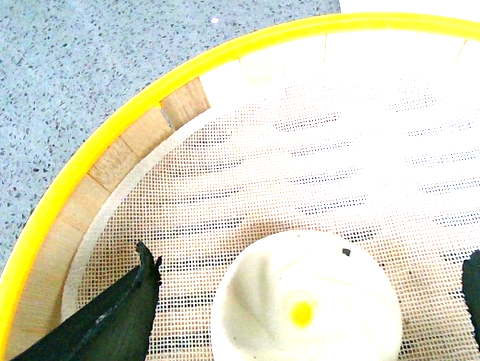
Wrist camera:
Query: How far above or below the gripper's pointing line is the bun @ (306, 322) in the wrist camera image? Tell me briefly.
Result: Around 7 mm down, I think.
